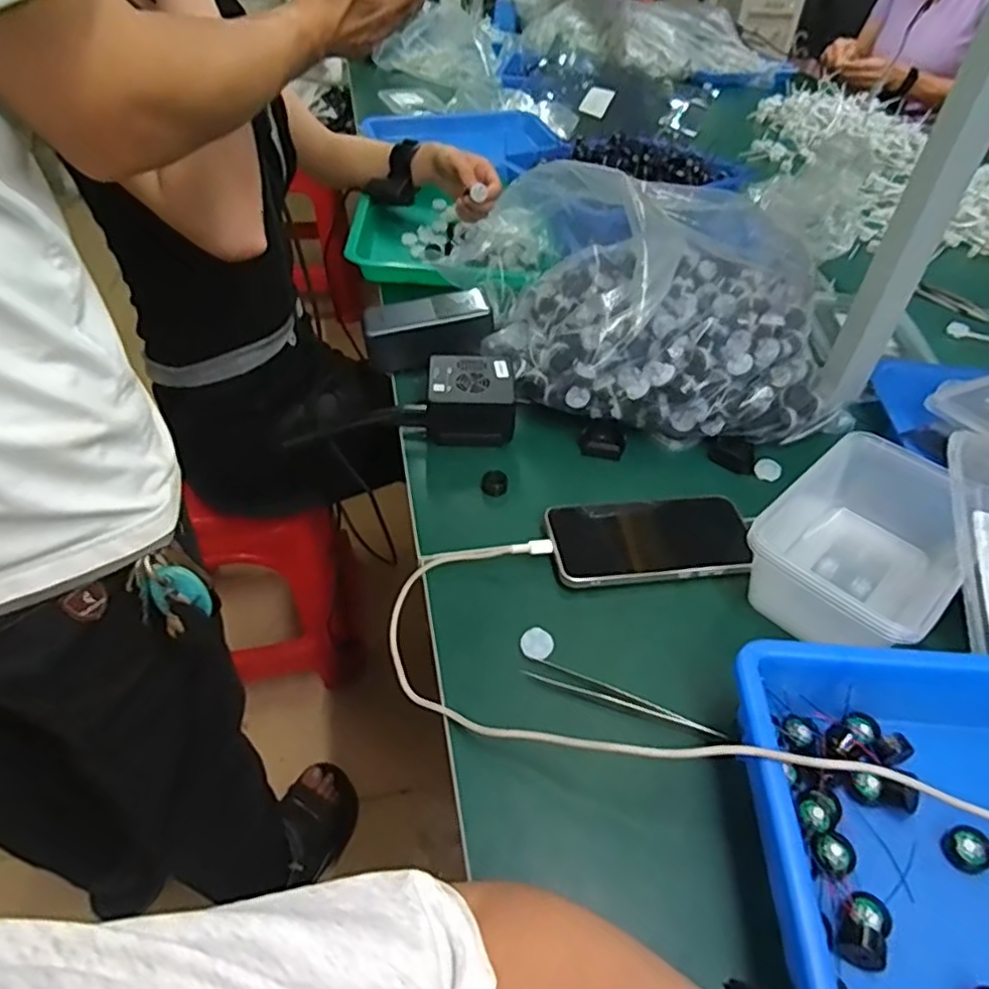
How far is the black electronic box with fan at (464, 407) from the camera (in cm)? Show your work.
Endpoints: (426, 402), (516, 402)
Real size ≈ 8.1 cm
Size in the image = 516 - 426 = 90 px
Focal length ≈ 650 px
Depth = focal length × real size / size in the image = 650 × 8.1 / 90 = 58.5 cm
